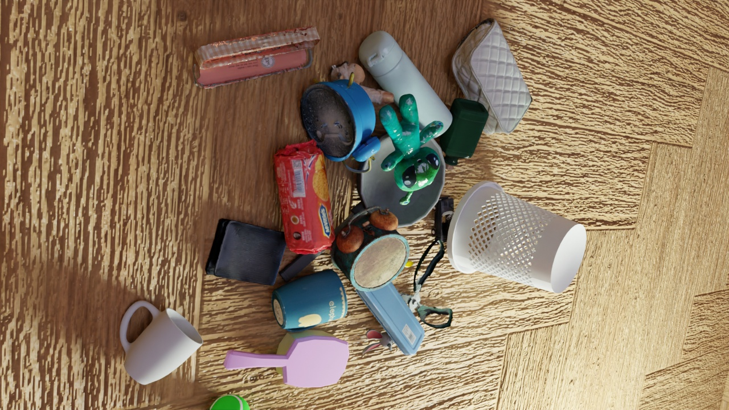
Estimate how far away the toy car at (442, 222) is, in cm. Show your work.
Edges: (445, 195), (441, 242)
True size: about 9.2 cm
Size in the image = sqrt((445 - 441)^2 + (242 - 195)^2) = 47 px
Focal length: about 520 px
Depth = focal length * true size / size in the image = 520 * 9.2 / 47 = 101.8 cm
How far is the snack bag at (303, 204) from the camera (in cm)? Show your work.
Edges: (296, 143), (311, 253)
True size: about 17.0 cm
Size in the image = sqrt((311 - 296)^2 + (253 - 143)^2) = 111 px
Depth = focal length * true size / size in the image = 520 * 17.0 / 111 = 79.6 cm
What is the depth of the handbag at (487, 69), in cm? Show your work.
Edges: (468, 33), (513, 130)
True size: about 20.6 cm
Size in the image = sqrt((513 - 468)^2 + (130 - 33)^2) = 107 px
Depth = focal length * true size / size in the image = 520 * 20.6 / 107 = 100.1 cm
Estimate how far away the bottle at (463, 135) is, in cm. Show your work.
Edges: (474, 101), (449, 165)
True size: about 12.8 cm
Size in the image = sqrt((474 - 449)^2 + (165 - 101)^2) = 69 px
Depth = focal length * true size / size in the image = 520 * 12.8 / 69 = 96.5 cm
